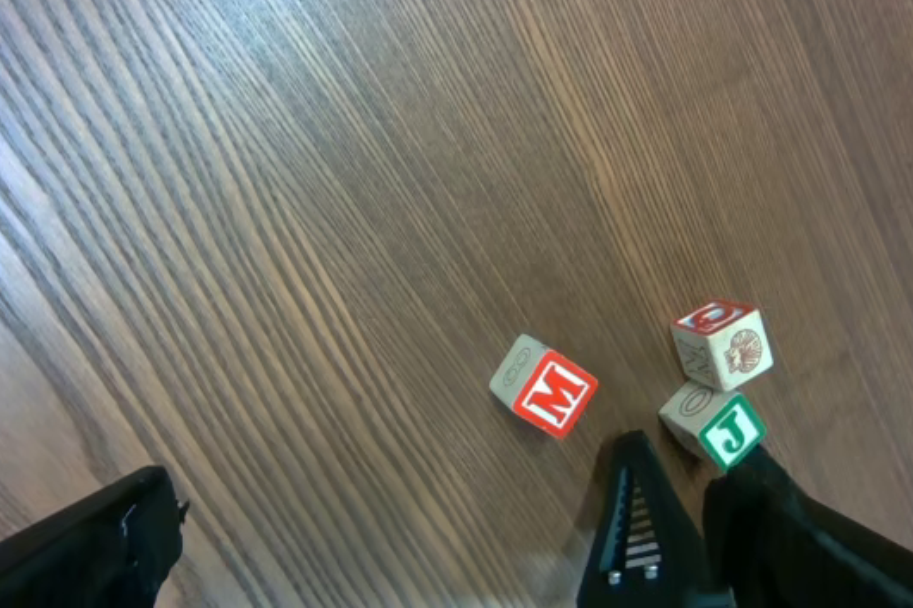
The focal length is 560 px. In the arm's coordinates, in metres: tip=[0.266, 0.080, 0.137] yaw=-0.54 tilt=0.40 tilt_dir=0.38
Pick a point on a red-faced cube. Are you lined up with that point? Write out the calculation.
Red-faced cube: at (543, 386)
Spot straight below the gripper: (362, 328)
Offset right in the image ≈ 0.072 m
Offset up in the image ≈ -0.021 m
Image right, in the arm's axes = (cos(yaw), sin(yaw)) = (cos(-0.54), sin(-0.54)) = (0.858, -0.514)
Image up, in the arm's axes = (-sin(yaw), cos(yaw)) = (0.514, 0.858)
Move = offset right × image right + offset up × image up = 0.072 × (0.858, -0.514) + (-0.021) × (0.514, 0.858) = (0.051, -0.055) m
Target = tip + move = (0.266, 0.080) + (0.051, -0.055) = (0.317, 0.025) m
Distance to move = √(0.051² + (-0.055)²) = 0.075 m
Lined up (within 0.02 m)? 0.075 ≥ 0.02, so no
